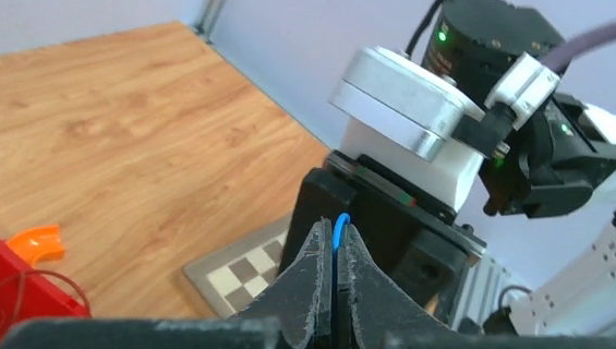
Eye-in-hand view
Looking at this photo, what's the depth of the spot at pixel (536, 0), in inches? 28.4 inches
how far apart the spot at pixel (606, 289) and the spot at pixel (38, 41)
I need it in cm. 80.6 centimeters
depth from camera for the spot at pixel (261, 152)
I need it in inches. 31.6 inches
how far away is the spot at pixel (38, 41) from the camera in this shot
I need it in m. 0.699 meters
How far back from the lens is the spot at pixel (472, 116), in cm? 21.0 centimeters
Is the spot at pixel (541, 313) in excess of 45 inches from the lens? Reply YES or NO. NO
